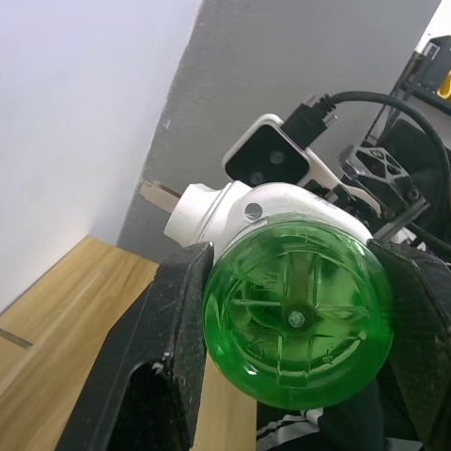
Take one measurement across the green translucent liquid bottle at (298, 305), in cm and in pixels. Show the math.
Real span: about 4.2 cm
Edge pixels: (298, 220), (298, 409)
Span in the image = 409 - 220 = 189 px
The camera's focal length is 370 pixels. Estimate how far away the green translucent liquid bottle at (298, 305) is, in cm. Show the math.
Depth = focal length * real span / span in the image = 370 * 4.2 / 189 = 8.2 cm
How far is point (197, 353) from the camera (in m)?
0.07
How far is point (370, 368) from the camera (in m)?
0.08
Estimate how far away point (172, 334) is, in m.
0.06
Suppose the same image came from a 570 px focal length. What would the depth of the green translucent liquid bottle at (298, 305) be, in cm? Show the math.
Depth = focal length * real span / span in the image = 570 * 4.2 / 189 = 12.7 cm
